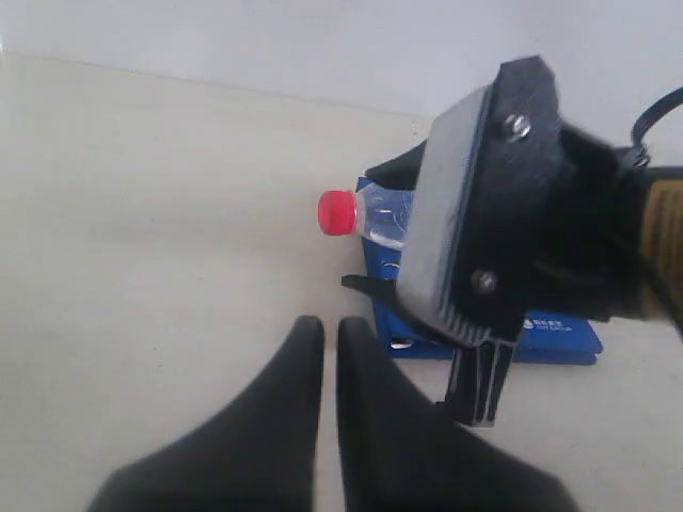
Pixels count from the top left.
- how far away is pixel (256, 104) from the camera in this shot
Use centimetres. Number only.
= 63.8
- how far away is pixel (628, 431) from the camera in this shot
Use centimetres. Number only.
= 31.6
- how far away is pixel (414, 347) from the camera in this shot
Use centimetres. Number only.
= 33.9
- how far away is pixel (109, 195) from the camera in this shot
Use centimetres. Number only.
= 45.2
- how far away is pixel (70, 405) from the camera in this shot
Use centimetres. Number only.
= 29.0
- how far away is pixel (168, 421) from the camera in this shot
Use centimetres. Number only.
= 28.8
